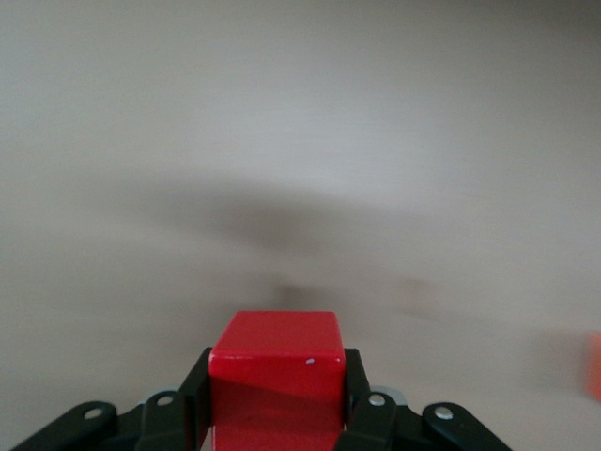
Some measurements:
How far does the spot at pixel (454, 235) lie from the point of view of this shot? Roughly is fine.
From the lens, the spot at pixel (454, 235) is about 27 centimetres away.
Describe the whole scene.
Two black gripper fingers with visible screws hold a glossy red block at the bottom of the view. Behind them is a blurry, pale grey surface with soft shadows and a faint sheen. Part of another red or orange object shows at the right edge.
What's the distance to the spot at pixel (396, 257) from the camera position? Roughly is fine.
Relative to the camera, the spot at pixel (396, 257) sits at a depth of 27 centimetres.
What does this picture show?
A black gripper is holding a shiny red block in front of a plain, pale grey surface.
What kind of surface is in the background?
A plain, pale grey surface
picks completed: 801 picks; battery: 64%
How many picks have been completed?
801 picks
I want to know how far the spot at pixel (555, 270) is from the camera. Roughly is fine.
The image puts the spot at pixel (555, 270) at a depth of 27 centimetres.
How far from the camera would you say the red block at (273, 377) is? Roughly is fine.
In camera coordinates, the red block at (273, 377) has a depth of 13 centimetres.
